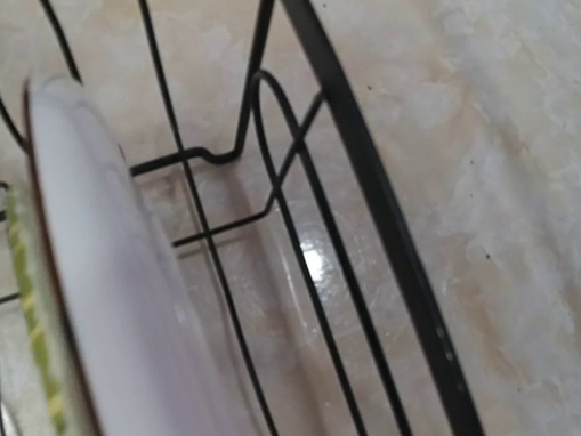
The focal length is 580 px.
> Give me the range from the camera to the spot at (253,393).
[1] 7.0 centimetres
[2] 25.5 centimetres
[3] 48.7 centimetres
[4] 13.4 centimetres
2
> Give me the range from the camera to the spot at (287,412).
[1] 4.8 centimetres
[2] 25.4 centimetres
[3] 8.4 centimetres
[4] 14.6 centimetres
2
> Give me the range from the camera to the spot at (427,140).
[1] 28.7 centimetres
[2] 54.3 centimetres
1
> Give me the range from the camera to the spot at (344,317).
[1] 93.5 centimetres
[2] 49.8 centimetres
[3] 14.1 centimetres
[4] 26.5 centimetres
4
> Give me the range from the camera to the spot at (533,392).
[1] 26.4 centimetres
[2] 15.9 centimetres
1
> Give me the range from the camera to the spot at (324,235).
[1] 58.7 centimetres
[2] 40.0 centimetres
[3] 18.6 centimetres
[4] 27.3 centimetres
4
